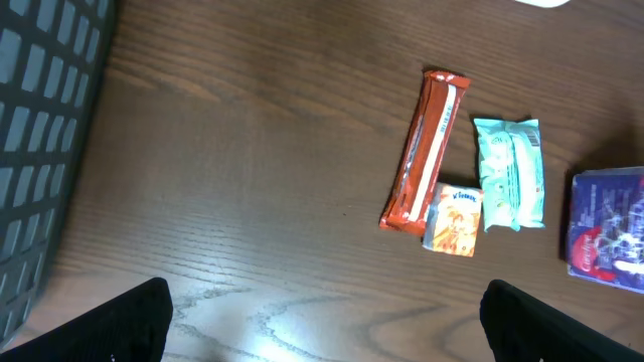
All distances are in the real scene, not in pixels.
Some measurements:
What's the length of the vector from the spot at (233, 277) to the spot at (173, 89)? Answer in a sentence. The spot at (233, 277) and the spot at (173, 89) are 19.4 cm apart.
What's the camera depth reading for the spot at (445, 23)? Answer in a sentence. From the viewpoint of this photo, the spot at (445, 23) is 36.3 cm away.
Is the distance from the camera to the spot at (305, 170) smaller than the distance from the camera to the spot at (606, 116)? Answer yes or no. yes
